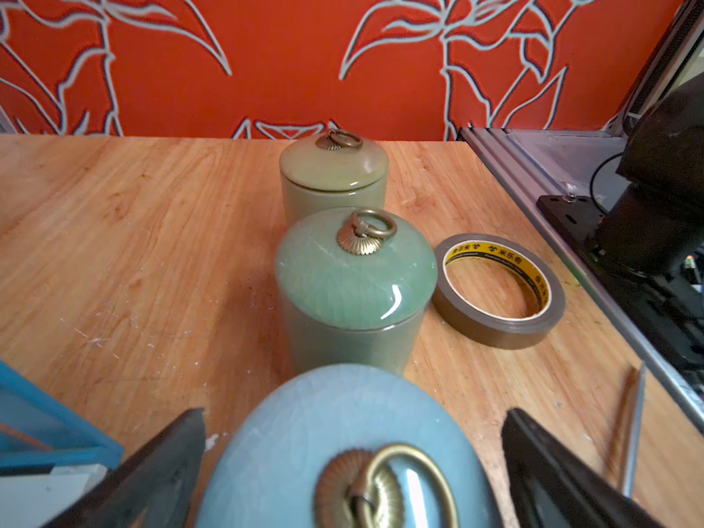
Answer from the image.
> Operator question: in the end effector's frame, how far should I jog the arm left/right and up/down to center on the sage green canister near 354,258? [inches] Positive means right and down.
0.1, -1.0
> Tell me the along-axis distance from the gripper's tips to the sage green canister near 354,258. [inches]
2.2
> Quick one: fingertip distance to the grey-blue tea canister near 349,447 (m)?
0.018
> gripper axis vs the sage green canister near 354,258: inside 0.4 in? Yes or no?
no
